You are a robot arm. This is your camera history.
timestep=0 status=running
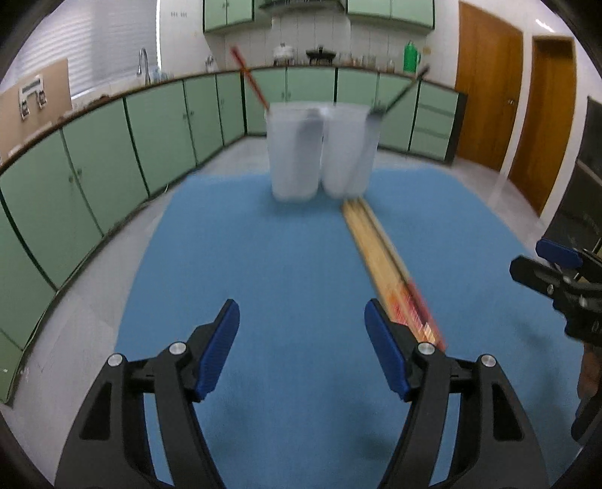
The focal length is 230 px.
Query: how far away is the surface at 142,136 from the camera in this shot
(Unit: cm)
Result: 103.5 centimetres
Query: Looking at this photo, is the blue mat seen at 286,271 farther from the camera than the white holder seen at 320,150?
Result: No
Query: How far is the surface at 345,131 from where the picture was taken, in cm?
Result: 25.2 centimetres
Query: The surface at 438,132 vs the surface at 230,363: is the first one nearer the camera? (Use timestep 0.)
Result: No
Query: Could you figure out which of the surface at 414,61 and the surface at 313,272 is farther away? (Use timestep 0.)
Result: The surface at 414,61
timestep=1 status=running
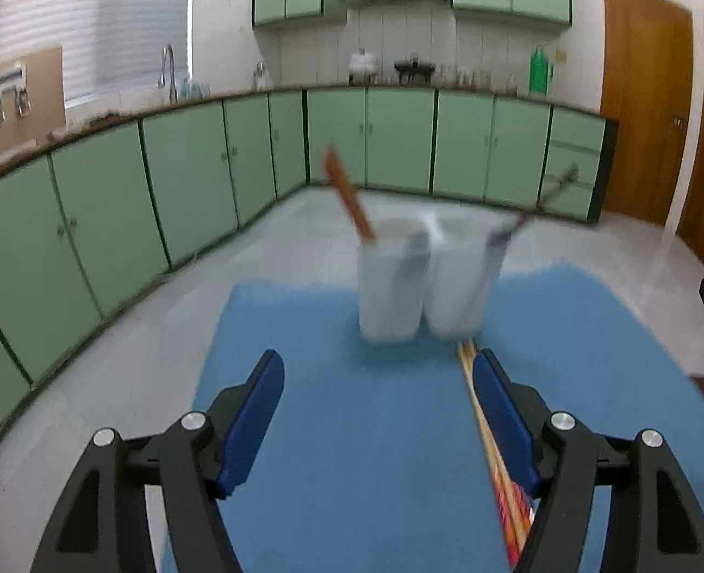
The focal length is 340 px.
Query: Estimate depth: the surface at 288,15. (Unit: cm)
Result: 185.5 centimetres
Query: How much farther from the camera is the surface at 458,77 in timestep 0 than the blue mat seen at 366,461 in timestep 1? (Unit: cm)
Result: 131.0 centimetres
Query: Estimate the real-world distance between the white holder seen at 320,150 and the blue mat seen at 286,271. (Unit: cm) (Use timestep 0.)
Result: 15.6 centimetres
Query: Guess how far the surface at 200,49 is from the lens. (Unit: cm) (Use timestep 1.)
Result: 166.3 centimetres
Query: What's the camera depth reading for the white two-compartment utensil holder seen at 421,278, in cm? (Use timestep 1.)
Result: 29.5 centimetres
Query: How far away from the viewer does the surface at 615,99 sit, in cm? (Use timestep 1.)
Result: 165.3 centimetres
